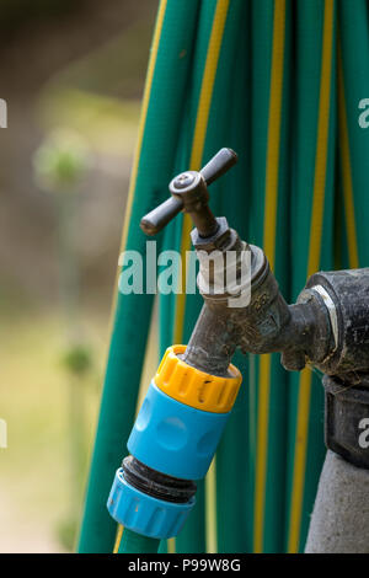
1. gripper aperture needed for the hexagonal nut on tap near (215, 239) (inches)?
about 0.7 in
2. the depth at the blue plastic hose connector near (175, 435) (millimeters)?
about 469 mm
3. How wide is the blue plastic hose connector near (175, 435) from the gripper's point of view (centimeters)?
about 3.4 cm
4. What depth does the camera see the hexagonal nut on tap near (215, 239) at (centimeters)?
about 44.6 cm
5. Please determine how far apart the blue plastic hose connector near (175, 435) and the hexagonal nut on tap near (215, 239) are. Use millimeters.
about 83 mm
